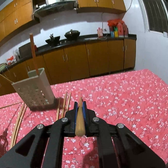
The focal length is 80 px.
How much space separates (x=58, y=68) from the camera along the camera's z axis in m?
1.338

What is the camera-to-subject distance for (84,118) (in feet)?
0.263

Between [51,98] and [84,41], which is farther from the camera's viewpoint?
[84,41]

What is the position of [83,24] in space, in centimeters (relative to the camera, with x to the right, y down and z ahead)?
(1.6, -134.0, 145.0)

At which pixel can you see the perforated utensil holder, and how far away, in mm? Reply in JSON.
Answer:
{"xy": [35, 93], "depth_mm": 224}

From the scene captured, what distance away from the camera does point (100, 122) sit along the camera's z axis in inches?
2.72

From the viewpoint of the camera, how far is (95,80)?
393 millimetres

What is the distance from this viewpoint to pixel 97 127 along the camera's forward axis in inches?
2.60

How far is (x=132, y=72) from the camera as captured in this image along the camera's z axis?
41.8 cm

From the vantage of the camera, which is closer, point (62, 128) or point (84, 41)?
point (62, 128)

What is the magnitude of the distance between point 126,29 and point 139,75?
1.651 metres

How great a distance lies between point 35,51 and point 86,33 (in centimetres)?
123.1

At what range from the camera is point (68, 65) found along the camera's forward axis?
4.433 feet

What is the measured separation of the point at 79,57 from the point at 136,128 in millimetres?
1308

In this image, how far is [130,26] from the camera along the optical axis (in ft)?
4.044

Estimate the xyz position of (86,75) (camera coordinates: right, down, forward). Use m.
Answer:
(0.054, -0.153, 1.535)

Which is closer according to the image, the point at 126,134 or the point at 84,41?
the point at 126,134

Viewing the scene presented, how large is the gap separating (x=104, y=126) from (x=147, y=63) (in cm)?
175.9
